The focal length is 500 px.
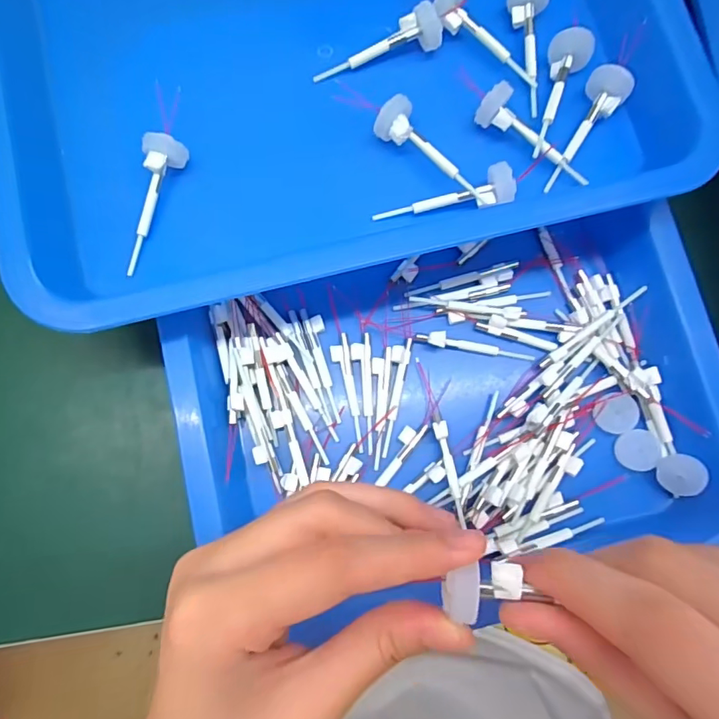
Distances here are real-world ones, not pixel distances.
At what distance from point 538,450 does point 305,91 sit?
221mm

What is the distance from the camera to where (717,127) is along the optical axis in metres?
0.24

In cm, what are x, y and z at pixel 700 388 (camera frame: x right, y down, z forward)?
(16.6, 1.5, 25.4)

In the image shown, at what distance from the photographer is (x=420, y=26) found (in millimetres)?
262

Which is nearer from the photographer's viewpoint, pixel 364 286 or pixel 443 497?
pixel 443 497

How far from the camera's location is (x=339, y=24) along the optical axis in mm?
275

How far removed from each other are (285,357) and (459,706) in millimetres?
309

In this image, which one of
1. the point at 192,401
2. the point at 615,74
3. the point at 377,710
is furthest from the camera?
the point at 377,710

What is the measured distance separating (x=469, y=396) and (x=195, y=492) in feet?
0.48

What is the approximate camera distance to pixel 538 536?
0.25 meters

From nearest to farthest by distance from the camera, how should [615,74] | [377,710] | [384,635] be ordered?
[384,635]
[615,74]
[377,710]

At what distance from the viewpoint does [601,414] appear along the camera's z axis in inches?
10.55

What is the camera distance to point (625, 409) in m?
0.27

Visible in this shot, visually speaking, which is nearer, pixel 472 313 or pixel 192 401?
pixel 192 401

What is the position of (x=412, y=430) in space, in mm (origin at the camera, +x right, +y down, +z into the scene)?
(27, 37, 261)

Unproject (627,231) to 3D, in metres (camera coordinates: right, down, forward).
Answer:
(0.139, -0.066, 0.274)

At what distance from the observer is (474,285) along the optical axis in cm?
28.0

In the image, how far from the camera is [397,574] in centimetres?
13.6

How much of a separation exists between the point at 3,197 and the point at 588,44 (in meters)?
0.29

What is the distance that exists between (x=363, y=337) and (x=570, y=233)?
13.1cm

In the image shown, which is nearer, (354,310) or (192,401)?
(192,401)

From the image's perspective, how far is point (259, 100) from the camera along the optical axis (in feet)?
0.86
